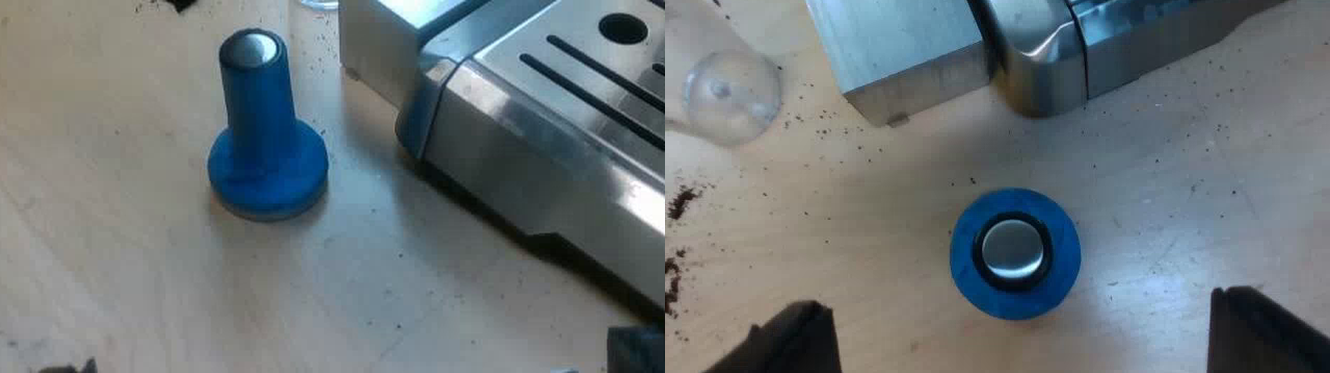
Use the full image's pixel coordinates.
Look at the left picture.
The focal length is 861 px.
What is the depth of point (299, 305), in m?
0.332
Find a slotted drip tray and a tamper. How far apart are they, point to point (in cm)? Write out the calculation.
Slotted drip tray: pixel (664, 75), depth ≈ 32.6 cm
Tamper: pixel (264, 141), depth ≈ 33.9 cm
Offset in the image plane ≈ 15.2 cm
Depth offset = 33.9 − 32.6 = 1.3 cm
Straight-line distance = √(offset in the image plane² + depth offset²) = √(15.2² + 1.3²) = 15.3 cm
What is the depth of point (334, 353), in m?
0.319
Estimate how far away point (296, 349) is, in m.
0.320
